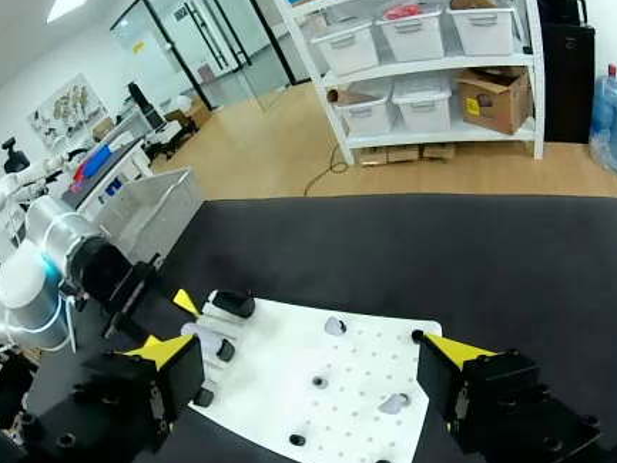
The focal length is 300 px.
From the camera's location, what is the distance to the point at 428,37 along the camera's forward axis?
1048 millimetres

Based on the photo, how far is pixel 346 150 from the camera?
1778mm

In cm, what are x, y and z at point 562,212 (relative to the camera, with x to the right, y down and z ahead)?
(30.2, -2.3, 26.6)

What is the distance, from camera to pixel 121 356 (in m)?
0.069

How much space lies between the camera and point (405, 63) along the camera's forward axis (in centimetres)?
120.7

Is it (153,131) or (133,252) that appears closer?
(133,252)

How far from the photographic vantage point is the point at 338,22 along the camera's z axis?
1.426 m

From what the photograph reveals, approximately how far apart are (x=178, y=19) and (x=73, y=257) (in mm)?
4382

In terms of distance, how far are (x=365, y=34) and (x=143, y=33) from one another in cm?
411.5

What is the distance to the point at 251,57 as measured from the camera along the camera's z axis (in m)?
3.324

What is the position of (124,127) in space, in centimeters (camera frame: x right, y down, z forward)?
(-266.8, -150.2, 359.1)

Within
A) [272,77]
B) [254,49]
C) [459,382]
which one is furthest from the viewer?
[272,77]

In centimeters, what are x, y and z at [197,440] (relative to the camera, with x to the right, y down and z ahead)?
(-12.7, 23.3, 26.0)

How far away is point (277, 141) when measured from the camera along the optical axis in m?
2.464

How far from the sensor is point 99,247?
0.285 m

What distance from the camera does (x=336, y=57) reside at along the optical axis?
4.228 ft

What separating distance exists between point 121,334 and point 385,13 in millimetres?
1393

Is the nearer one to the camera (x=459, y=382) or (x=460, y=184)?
(x=459, y=382)

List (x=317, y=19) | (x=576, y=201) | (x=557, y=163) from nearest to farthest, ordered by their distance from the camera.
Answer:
(x=576, y=201), (x=557, y=163), (x=317, y=19)

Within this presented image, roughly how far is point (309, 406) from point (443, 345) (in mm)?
207

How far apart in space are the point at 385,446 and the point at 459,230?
0.806ft

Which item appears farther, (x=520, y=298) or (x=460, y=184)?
(x=460, y=184)

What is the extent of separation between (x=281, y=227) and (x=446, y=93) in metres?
1.276
